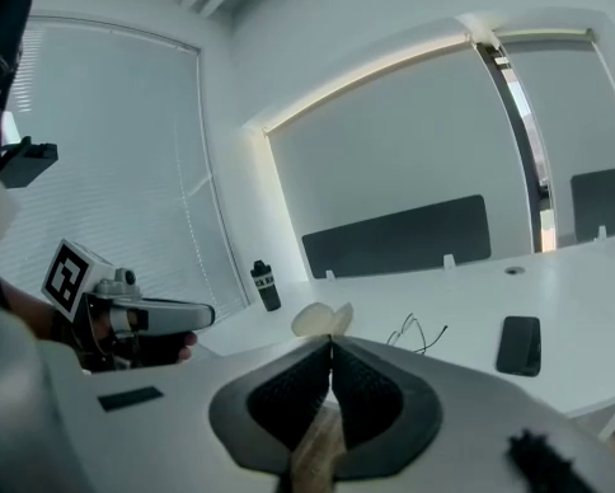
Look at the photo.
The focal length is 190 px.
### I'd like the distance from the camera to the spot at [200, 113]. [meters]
0.90 meters

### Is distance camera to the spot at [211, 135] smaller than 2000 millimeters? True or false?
true

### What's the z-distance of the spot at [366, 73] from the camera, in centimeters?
75 centimeters

